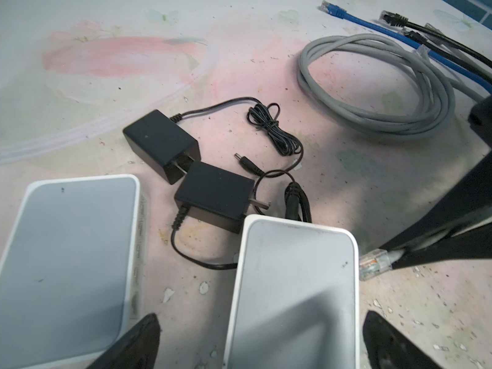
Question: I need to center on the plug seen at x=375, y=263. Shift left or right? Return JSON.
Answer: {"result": "right"}

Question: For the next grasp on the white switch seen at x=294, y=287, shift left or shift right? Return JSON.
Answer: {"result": "right"}

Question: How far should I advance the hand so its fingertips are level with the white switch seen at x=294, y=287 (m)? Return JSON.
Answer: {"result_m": 0.020}

